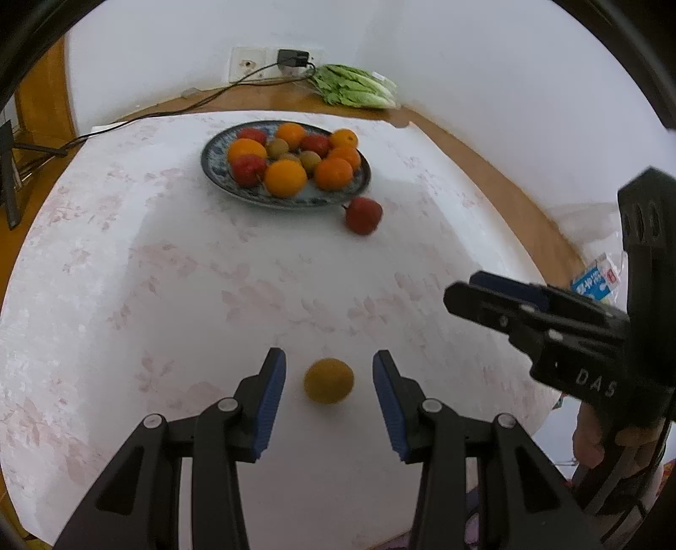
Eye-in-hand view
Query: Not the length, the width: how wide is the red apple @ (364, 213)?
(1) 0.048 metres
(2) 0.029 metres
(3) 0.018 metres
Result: (2) 0.029 metres
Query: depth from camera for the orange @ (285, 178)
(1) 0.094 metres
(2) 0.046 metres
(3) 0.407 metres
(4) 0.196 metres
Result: (4) 0.196 metres
